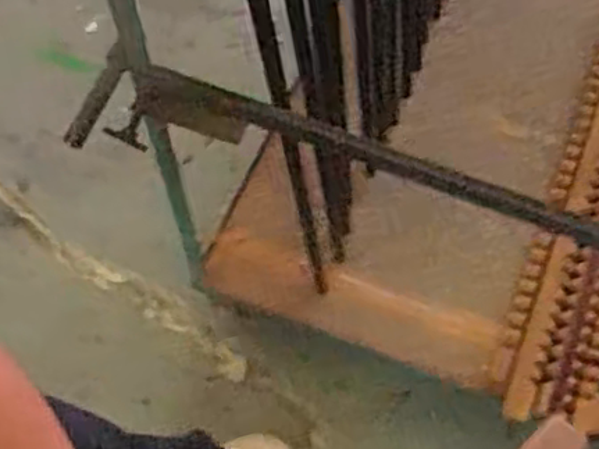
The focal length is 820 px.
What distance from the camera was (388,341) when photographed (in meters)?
1.272

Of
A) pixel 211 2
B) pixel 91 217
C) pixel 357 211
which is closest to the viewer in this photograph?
pixel 357 211

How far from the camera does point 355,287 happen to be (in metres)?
1.280

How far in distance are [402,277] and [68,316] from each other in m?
0.547

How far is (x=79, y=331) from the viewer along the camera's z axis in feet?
4.408

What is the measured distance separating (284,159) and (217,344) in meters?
0.318

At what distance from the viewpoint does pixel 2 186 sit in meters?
1.463

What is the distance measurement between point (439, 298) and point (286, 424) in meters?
0.313

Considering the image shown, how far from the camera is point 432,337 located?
49.13 inches

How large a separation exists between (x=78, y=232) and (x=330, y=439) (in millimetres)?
611

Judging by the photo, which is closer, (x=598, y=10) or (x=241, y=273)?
(x=241, y=273)

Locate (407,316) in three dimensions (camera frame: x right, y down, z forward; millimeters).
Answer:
(168, 142, 1262)

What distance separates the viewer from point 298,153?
1.312 meters

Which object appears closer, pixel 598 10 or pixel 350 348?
pixel 350 348

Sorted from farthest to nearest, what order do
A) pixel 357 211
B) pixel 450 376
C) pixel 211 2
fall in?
pixel 211 2
pixel 357 211
pixel 450 376

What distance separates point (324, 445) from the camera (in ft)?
4.147

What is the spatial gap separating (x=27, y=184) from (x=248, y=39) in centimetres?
48.7

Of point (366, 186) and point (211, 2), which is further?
point (211, 2)

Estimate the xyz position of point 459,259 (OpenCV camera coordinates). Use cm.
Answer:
(25.9, 5.7, 131.9)

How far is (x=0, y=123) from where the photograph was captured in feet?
5.085

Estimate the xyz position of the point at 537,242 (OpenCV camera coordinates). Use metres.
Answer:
(0.374, 0.029, 1.279)

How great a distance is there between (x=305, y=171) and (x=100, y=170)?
0.435m

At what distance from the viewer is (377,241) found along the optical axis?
132.6 centimetres
